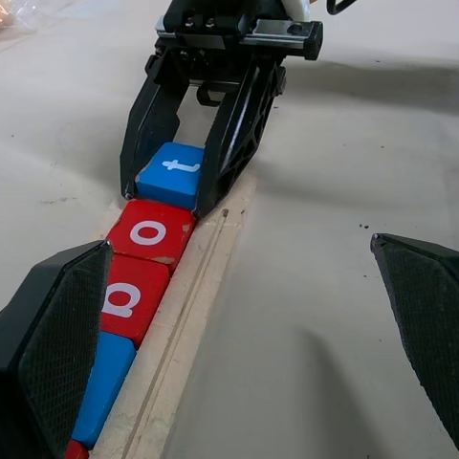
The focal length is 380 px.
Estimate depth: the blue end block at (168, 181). It's about 16.1 cm away.
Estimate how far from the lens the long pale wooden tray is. Estimated at 10.8 cm.
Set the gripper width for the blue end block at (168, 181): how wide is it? 2.6 cm wide.
